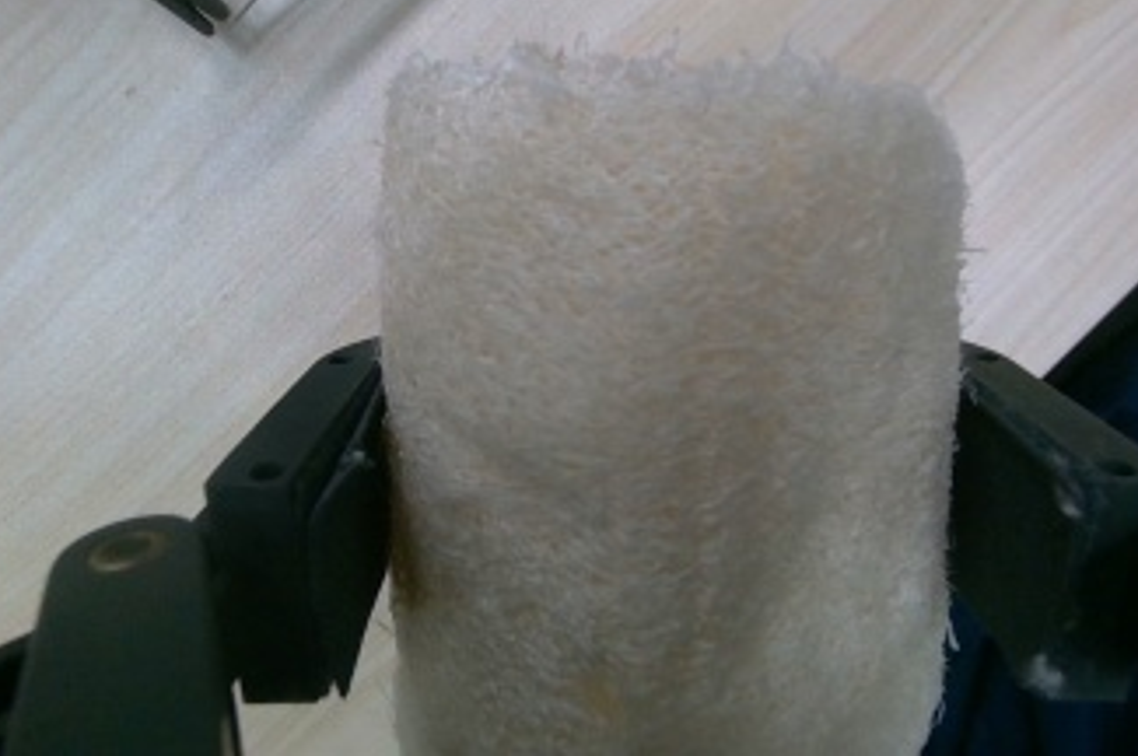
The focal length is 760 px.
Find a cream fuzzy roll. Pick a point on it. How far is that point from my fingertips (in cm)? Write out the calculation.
Where the fingertips would meet: at (646, 386), depth ≈ 11.4 cm
Cream fuzzy roll: at (670, 232), depth ≈ 6.6 cm
Ahead = object depth − fingertip depth = 6.6 − 11.4 = -4.8 cm
Right of the fingertips ≈ -0.2 cm
Down from the fingertips ≈ -1.6 cm
Straight-line distance = √(ahead² + right² + down²) = √((-4.8)² + (-0.2)² + (-1.6)²) = 5.1 cm
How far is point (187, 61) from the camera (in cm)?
15.9
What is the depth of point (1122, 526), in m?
0.07
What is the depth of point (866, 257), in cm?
7.0
